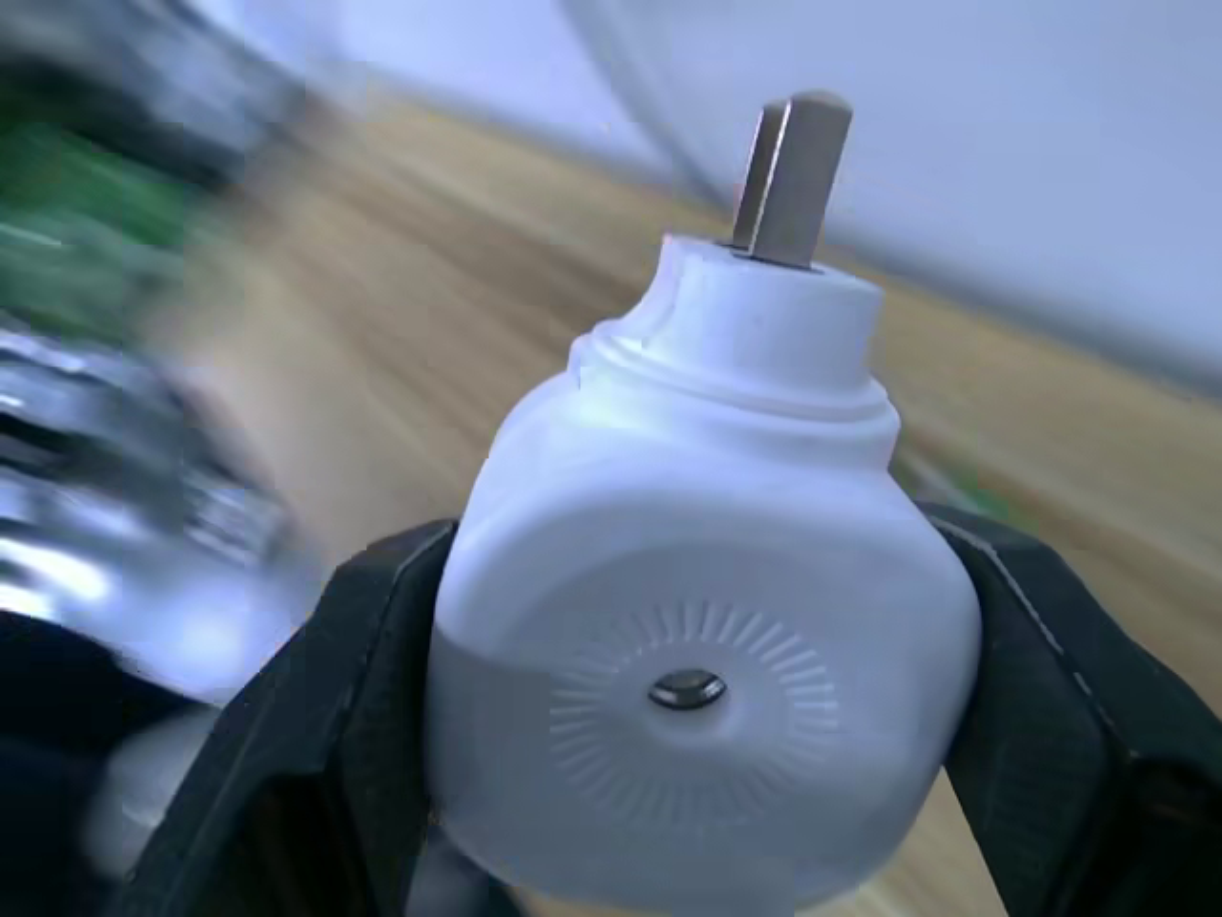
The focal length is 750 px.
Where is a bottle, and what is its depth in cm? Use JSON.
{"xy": [701, 667], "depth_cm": 7.5}
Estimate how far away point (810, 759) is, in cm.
7.7
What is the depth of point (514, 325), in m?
0.415
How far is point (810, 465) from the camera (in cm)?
7.2
